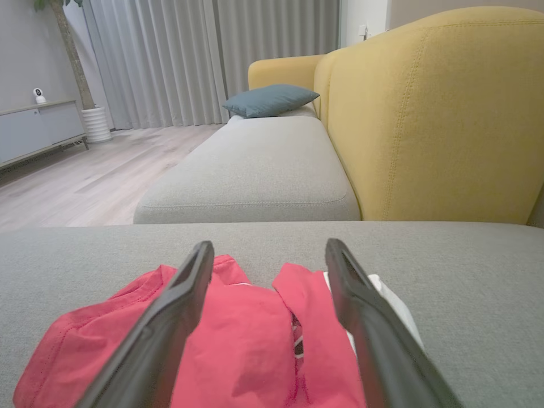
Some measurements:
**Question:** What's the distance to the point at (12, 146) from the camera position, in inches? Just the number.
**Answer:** 82.7

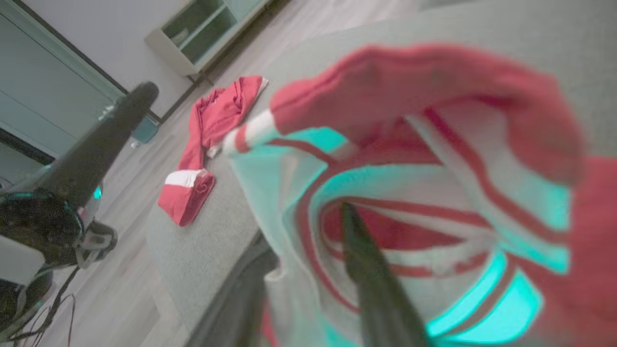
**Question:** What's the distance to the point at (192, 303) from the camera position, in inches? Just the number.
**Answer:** 9.8

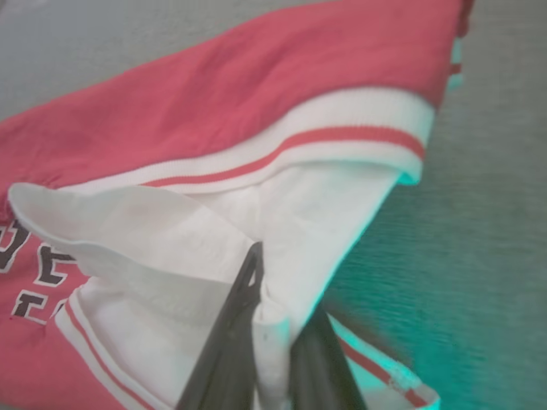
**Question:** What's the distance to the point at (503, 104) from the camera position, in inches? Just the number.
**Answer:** 4.7

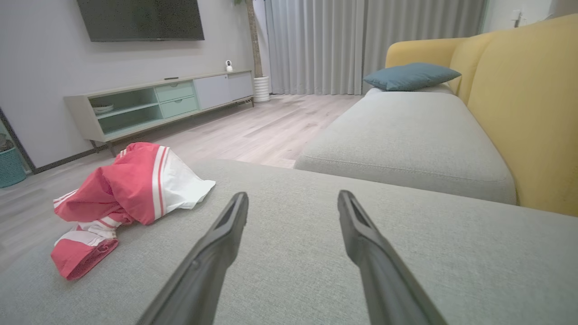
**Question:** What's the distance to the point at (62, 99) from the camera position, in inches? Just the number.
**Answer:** 65.6

